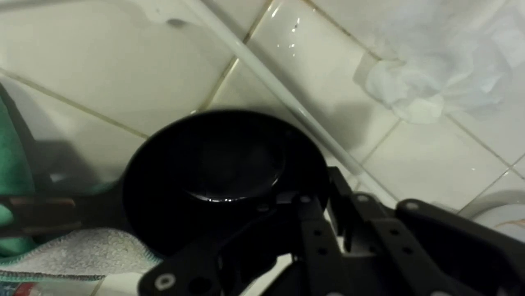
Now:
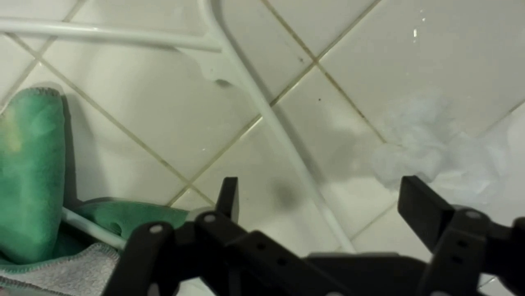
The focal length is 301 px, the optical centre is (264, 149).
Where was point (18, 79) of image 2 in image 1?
out of view
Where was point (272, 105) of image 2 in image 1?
[246, 41]
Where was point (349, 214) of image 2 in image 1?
[351, 143]
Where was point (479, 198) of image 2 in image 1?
[488, 99]
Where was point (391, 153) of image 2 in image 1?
[388, 69]
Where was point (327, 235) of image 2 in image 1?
hidden
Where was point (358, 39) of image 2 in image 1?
out of view
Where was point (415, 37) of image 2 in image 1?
out of view
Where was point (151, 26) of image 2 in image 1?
out of view
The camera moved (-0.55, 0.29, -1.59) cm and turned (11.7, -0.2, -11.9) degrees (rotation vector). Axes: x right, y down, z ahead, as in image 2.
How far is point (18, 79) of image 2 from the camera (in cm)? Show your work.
Match in image 1: out of view, so can't triangulate
Estimated depth ≈ 17.2 cm
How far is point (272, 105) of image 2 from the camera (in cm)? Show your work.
Match in image 1: (246, 41)
Lens distortion: small
With the camera's turn undone = (246, 41) rotated by (-11.7, 0.2, 11.9) degrees = (263, 105)
Parallax in x = 263 − 272 = -9 px, too small to triangulate
Estimated depth ≈ 18.4 cm
